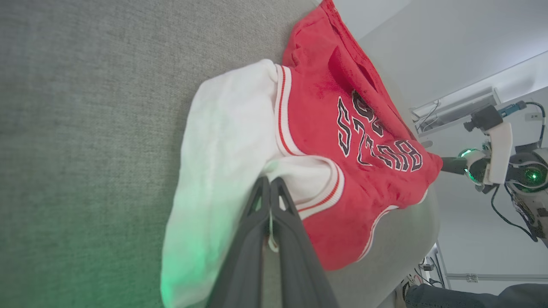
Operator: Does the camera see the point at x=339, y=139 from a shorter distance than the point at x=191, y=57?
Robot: No
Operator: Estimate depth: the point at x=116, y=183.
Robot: 3.4 inches
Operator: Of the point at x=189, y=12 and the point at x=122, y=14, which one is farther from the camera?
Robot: The point at x=189, y=12
